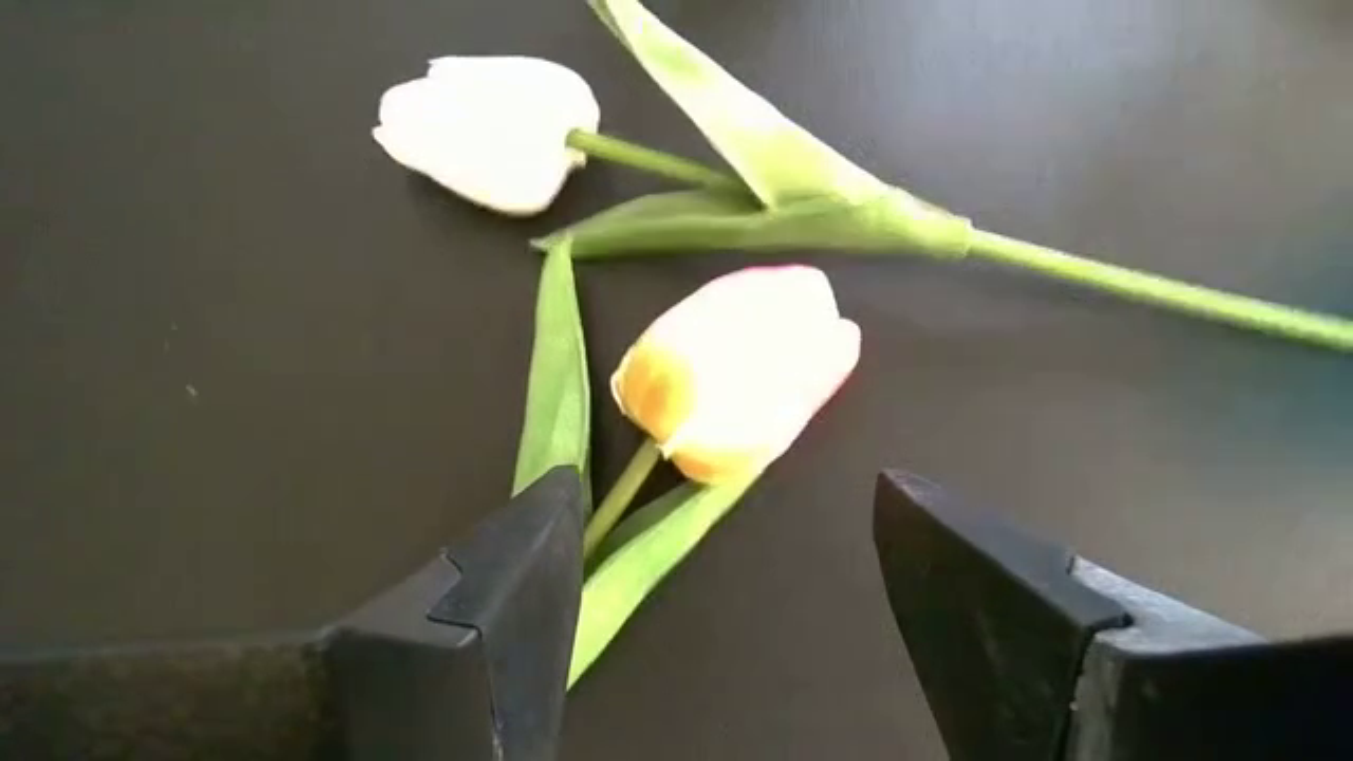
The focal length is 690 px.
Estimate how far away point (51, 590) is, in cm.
14.4
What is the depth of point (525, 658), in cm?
7.1
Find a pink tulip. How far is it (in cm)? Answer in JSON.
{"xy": [740, 364], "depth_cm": 12.6}
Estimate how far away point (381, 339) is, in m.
0.16
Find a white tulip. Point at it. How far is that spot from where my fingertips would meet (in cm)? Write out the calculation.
Where the fingertips would meet: at (757, 499), depth ≈ 10.9 cm
White tulip: at (491, 132), depth ≈ 14.7 cm
Ahead = object depth - fingertip depth = 14.7 - 10.9 = 3.8 cm
Right of the fingertips ≈ -5.3 cm
Down from the fingertips ≈ -7.2 cm
Distance = √(ahead² + right² + down²) = √(3.8² + (-5.3)² + (-7.2)²) = 9.7 cm
